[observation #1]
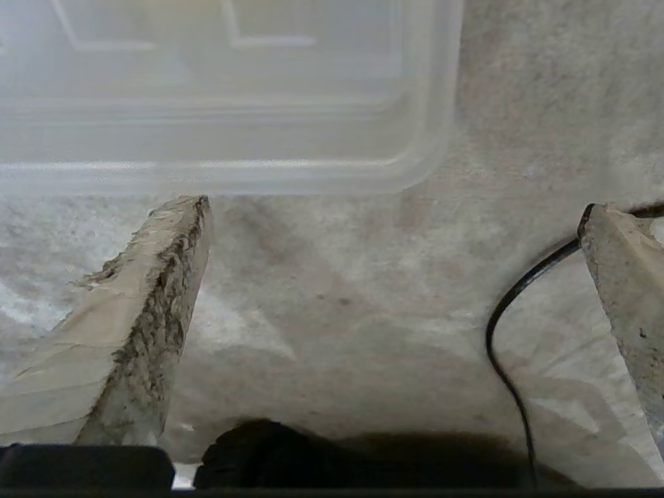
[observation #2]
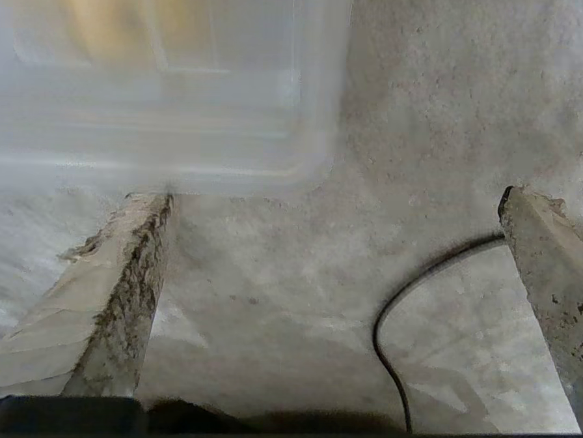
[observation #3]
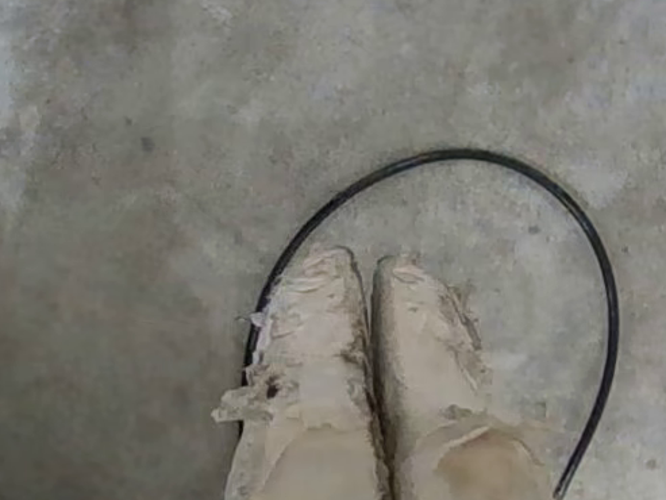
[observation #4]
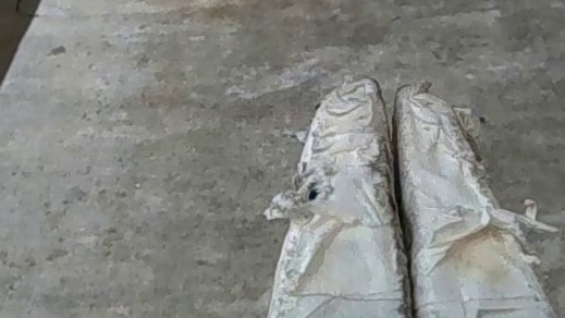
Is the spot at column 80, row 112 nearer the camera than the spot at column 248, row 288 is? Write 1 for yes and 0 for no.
0

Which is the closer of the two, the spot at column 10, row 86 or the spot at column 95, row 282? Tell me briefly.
The spot at column 95, row 282.

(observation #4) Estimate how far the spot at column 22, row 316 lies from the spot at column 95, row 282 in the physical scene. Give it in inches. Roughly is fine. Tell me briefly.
I get 3 inches.

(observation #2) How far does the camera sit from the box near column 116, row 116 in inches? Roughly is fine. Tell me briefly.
It's about 8 inches away.

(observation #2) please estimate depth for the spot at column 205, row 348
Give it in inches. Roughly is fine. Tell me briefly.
The camera is 14 inches from the spot at column 205, row 348.

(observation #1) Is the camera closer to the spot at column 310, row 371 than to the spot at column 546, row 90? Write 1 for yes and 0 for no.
0

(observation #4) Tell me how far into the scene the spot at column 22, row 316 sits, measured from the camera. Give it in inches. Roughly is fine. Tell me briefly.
33 inches from the camera.

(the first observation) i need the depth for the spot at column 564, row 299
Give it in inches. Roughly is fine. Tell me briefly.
Maybe 11 inches.

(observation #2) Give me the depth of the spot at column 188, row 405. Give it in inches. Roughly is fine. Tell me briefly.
Somewhere near 18 inches.

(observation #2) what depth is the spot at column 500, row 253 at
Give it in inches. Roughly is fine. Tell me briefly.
Roughly 10 inches from the viewpoint.

